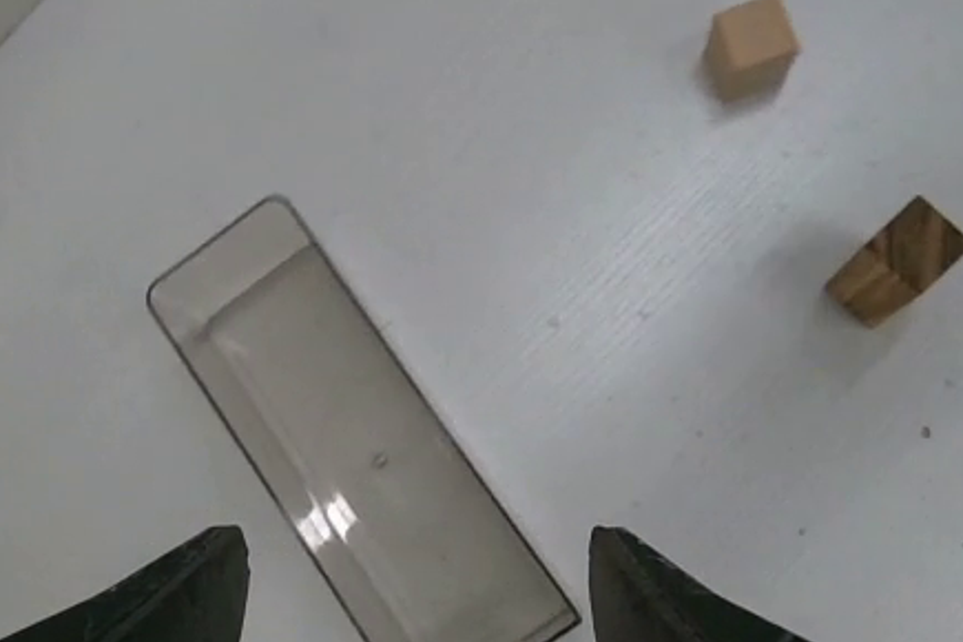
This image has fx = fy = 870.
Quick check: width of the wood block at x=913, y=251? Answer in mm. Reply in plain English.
The wood block at x=913, y=251 is approximately 28 millimetres in width.

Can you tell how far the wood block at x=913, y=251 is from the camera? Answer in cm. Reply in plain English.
From the viewpoint of this photo, the wood block at x=913, y=251 is 33.5 centimetres away.

